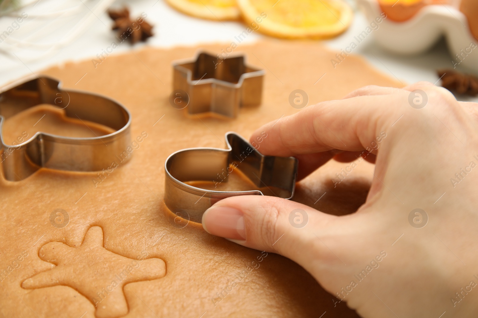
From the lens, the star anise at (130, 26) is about 34cm away.
